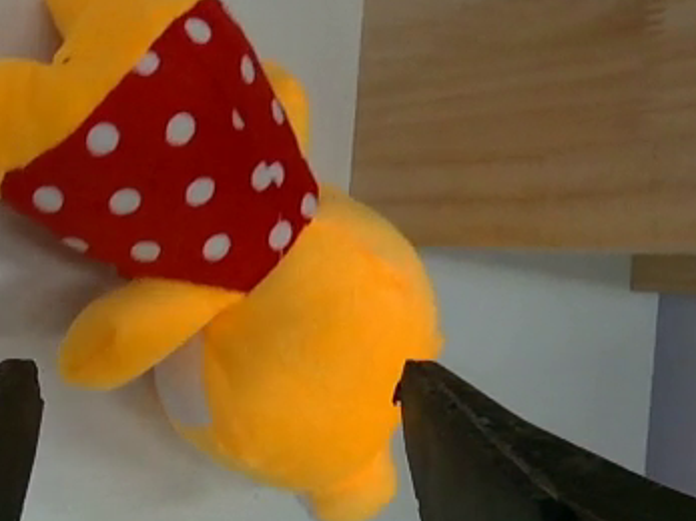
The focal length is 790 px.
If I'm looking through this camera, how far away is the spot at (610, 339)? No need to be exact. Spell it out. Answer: twenty-five inches
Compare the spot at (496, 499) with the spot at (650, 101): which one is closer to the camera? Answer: the spot at (496, 499)
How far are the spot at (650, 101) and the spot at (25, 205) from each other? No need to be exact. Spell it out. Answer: nine inches
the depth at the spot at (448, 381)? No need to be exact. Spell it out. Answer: five inches
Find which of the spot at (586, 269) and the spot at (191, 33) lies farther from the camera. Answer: the spot at (586, 269)
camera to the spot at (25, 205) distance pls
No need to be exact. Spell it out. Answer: eight inches
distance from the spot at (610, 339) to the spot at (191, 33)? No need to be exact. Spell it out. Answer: twenty-one inches
